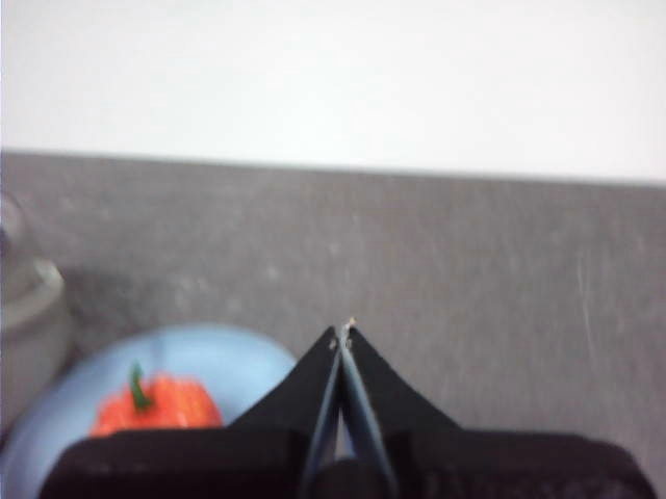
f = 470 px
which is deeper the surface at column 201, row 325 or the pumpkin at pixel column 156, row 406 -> the surface at column 201, row 325
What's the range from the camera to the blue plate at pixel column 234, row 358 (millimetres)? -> 398 mm
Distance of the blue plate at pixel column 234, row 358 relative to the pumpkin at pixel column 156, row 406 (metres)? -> 0.103 m
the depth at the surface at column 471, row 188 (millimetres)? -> 715 mm
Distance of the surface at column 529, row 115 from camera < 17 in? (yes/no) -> no
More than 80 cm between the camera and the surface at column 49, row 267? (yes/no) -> no
